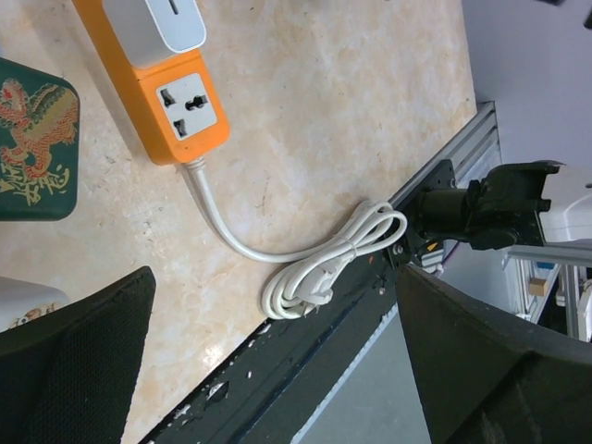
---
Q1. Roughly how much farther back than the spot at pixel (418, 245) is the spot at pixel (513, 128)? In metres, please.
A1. 0.198 m.

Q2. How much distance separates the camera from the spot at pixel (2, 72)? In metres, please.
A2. 0.129 m.

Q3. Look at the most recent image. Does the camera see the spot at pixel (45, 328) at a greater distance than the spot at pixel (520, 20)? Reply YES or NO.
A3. NO.

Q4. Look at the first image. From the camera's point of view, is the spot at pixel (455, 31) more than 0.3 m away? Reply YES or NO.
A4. YES.

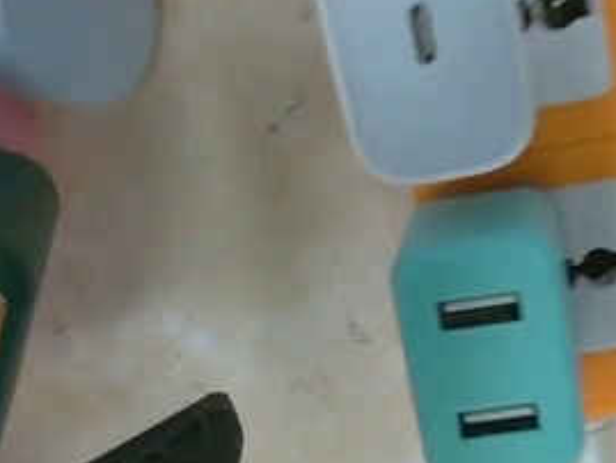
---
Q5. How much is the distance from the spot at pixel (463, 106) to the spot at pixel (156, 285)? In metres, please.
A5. 0.114 m.

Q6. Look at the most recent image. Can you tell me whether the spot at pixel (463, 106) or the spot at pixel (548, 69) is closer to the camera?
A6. The spot at pixel (463, 106).

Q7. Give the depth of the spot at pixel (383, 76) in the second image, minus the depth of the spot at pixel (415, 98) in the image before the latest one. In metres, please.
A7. -0.373 m.

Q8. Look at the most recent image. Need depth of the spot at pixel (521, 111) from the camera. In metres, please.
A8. 0.142 m.

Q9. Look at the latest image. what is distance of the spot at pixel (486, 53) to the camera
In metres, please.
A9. 0.141 m.

